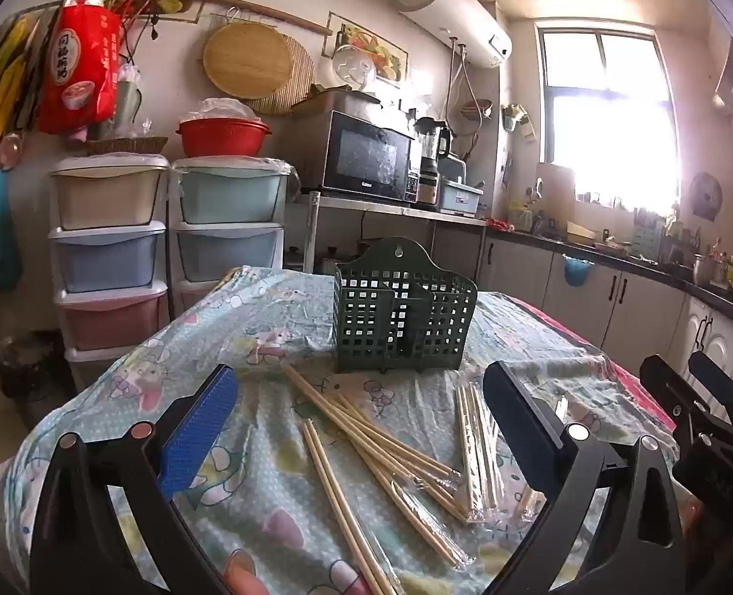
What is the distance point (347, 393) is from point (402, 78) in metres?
1.720

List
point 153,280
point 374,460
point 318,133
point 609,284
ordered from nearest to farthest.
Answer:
1. point 374,460
2. point 153,280
3. point 318,133
4. point 609,284

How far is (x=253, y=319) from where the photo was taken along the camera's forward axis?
473 millimetres

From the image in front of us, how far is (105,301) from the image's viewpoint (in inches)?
20.99

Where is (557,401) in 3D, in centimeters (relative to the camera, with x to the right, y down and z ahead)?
(24.7, 13.6, 31.7)

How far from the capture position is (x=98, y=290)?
54.2 centimetres

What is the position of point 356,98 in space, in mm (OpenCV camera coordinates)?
(-26, -653, 838)

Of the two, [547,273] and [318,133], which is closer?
[318,133]

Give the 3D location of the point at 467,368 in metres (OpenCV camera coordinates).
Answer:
(0.137, 0.096, 0.388)

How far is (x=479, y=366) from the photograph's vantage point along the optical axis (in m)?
0.388

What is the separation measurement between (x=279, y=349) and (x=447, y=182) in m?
1.240

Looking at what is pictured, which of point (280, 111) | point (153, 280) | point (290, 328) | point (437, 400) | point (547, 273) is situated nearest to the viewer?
point (437, 400)

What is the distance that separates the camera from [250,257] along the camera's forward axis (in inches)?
31.21

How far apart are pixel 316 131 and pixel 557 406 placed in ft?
3.115

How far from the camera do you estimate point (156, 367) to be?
0.952 feet

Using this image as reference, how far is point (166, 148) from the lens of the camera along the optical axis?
770 mm

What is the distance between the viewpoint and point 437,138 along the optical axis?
3.929 ft

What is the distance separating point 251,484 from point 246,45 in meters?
1.290

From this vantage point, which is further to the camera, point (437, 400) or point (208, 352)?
point (208, 352)

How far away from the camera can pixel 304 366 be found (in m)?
0.356

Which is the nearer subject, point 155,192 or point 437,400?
point 437,400

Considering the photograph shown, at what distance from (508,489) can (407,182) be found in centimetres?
110.9

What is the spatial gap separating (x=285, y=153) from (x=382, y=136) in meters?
0.360
